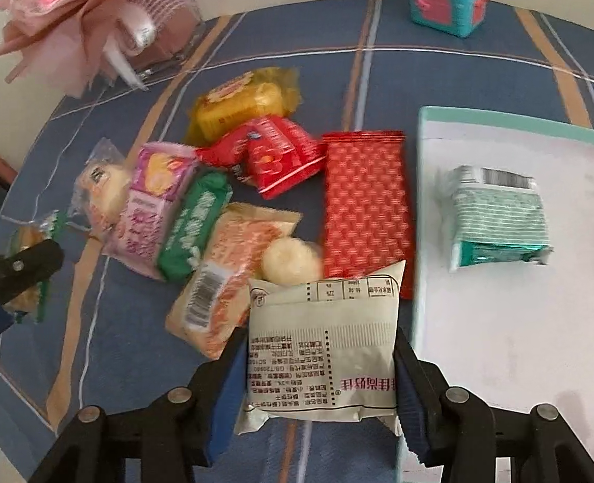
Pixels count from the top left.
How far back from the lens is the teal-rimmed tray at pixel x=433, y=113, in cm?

19.2 cm

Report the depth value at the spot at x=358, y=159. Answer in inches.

8.2 in

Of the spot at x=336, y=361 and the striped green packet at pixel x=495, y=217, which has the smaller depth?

The spot at x=336, y=361

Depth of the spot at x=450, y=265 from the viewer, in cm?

16.0 cm

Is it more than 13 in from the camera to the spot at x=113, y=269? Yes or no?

No

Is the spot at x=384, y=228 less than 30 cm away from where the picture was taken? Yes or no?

Yes

